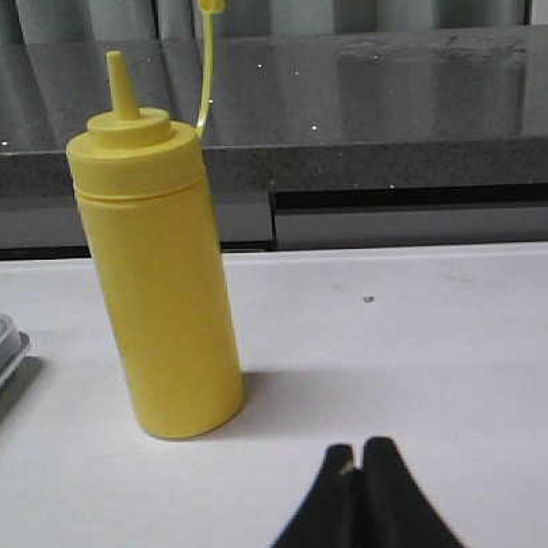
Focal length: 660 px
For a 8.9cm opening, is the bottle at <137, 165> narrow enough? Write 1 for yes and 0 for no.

1

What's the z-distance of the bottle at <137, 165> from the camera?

Its depth is about 29.7cm.

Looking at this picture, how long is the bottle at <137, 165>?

Around 20.1cm long.

